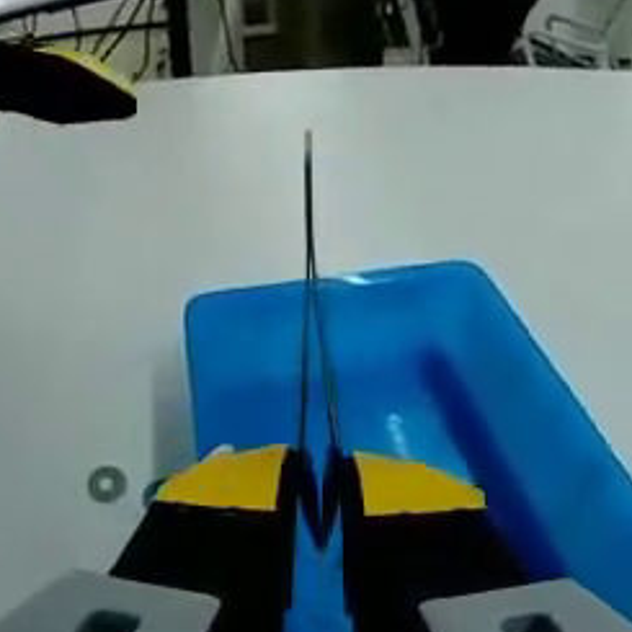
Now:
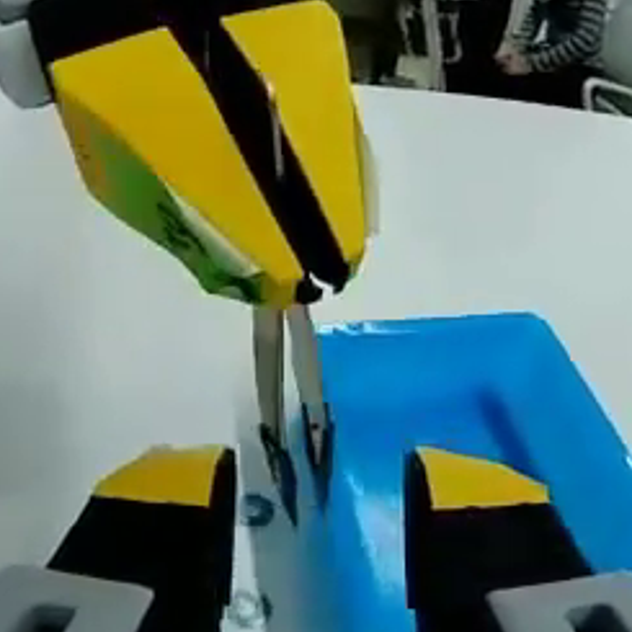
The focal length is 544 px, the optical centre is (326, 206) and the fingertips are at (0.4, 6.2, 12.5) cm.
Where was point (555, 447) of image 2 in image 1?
[507, 409]
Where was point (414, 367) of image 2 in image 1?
[344, 325]
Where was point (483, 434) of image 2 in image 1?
[425, 396]
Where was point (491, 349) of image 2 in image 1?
[426, 303]
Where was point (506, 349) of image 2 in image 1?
[443, 302]
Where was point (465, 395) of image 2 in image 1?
[403, 354]
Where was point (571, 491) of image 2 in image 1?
[527, 457]
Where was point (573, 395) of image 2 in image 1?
[515, 346]
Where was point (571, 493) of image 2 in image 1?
[527, 460]
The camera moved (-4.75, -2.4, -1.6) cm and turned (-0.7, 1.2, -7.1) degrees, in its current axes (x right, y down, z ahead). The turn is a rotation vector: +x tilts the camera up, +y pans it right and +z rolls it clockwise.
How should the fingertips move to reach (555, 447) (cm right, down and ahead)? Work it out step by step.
Match in image 1: (507, 409)
Lens distortion: too large to triangulate
Estimated depth: about 21.2 cm
Right of the camera: about 10.3 cm
Down from the camera: about 10.9 cm
From the fingertips = (right, down, depth) - fingertips = (10.3, 10.9, 21.2) - (0.4, 6.2, 12.5) = (9.9, 4.7, 8.7) cm
Between the fingers? no
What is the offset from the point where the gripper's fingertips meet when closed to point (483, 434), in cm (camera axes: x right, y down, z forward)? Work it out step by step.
Match in image 1: (425, 396)
Lens distortion: too large to triangulate
Estimated depth: about 24.0 cm
Right of the camera: about 7.6 cm
Down from the camera: about 11.1 cm
From the fingertips = (right, down, depth) - fingertips = (7.6, 11.1, 24.0) - (0.4, 6.2, 12.5) = (7.2, 4.9, 11.5) cm
Between the fingers? no
